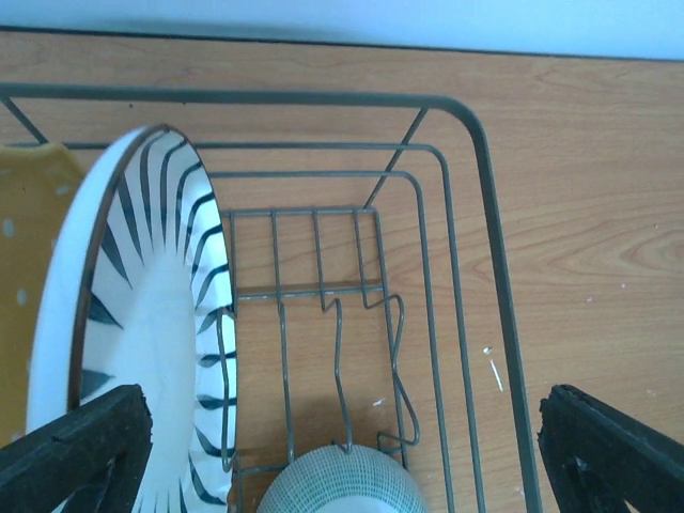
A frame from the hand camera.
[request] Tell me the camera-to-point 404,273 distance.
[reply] about 31.5 centimeters
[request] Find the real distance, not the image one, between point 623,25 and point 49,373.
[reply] about 48.2 centimeters
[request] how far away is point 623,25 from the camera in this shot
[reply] about 36.9 centimeters
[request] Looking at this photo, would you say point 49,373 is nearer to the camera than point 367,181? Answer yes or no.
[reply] yes
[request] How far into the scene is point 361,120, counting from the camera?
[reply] about 33.7 centimeters
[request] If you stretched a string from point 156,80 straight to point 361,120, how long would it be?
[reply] about 16.1 centimeters
